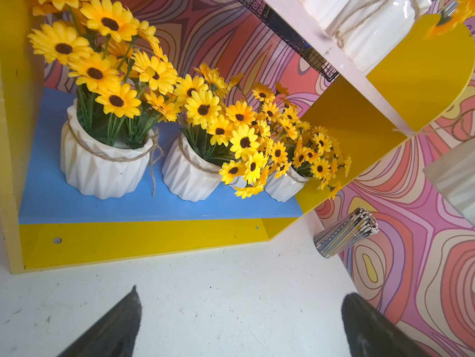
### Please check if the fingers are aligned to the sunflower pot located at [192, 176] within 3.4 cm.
no

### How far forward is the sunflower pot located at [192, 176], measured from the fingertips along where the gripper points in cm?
It's 20.5 cm.

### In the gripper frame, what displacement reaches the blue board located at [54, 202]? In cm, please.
The fingertips will meet the blue board located at [54, 202] after a gripper-frame move of 20.0 cm to the left, 3.0 cm down and 13.1 cm forward.

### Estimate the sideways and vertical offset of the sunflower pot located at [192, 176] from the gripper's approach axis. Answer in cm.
Move 6.7 cm to the left and 3.5 cm down.

